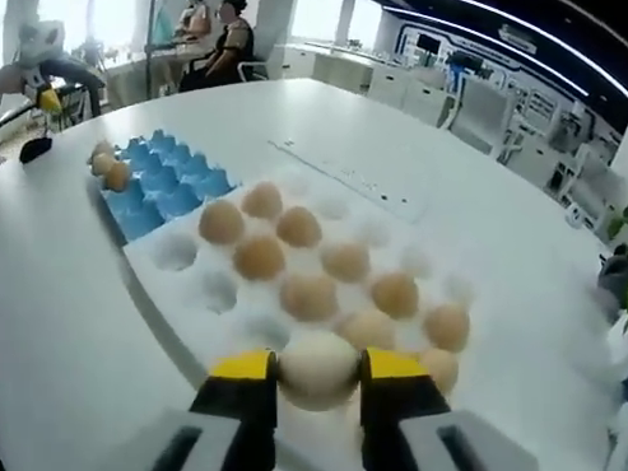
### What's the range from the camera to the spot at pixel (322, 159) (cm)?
Maybe 43.5 cm.

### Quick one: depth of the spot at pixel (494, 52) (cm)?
Roughly 454.8 cm from the viewpoint.

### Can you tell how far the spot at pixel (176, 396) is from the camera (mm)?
Its depth is about 148 mm.

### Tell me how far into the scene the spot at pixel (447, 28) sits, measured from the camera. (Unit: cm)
The spot at pixel (447, 28) sits about 476.8 cm away.

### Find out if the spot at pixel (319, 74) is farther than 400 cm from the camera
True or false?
False

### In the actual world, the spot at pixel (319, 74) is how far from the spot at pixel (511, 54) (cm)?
Around 587.3 cm.

